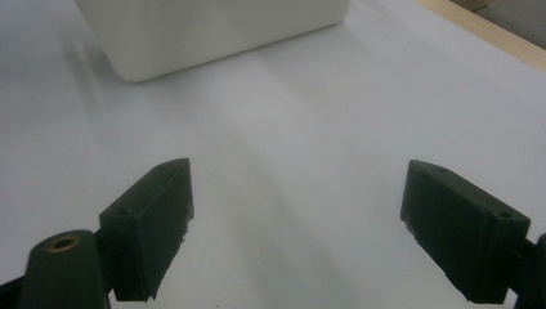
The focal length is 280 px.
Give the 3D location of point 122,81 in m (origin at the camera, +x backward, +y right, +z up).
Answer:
(-0.263, -0.141, 0.068)

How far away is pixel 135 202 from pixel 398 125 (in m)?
0.229

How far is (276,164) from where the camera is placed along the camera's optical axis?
21.6cm

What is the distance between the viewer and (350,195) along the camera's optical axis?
0.203 meters

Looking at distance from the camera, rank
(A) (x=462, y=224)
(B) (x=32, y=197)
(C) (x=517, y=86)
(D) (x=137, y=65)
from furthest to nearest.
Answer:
(C) (x=517, y=86) > (D) (x=137, y=65) > (B) (x=32, y=197) > (A) (x=462, y=224)

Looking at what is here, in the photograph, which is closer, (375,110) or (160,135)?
(160,135)

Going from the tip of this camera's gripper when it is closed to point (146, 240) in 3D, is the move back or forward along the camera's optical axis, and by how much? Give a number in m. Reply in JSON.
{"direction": "back", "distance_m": 0.044}

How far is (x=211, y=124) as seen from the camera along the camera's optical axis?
23.7 cm

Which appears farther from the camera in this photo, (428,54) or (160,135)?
(428,54)

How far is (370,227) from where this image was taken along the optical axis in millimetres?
189

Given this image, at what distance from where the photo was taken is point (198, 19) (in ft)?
0.788

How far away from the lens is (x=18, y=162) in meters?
0.208

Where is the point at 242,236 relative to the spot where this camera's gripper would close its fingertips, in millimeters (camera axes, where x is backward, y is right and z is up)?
(-70, -28, -47)

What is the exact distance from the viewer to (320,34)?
0.319m

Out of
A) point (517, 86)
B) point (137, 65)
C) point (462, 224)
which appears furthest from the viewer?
point (517, 86)

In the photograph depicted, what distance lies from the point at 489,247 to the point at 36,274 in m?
0.098

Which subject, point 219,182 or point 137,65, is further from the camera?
point 137,65

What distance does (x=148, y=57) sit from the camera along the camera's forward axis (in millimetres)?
243

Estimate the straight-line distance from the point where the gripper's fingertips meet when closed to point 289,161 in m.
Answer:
0.106

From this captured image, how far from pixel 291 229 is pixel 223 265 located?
4.9 cm

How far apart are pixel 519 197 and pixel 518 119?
0.089 metres

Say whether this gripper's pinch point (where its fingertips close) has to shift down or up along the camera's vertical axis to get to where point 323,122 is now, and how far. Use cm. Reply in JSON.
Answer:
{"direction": "up", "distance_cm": 3.4}

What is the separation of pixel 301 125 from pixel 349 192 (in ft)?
0.232

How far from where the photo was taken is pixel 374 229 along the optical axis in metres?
0.188

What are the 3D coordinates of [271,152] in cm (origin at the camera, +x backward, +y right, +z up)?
(-22.2, -0.1, 0.1)

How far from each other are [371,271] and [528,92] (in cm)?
25.1

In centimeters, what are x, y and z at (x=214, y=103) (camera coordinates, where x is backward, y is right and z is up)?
(-25.1, -5.2, 4.5)
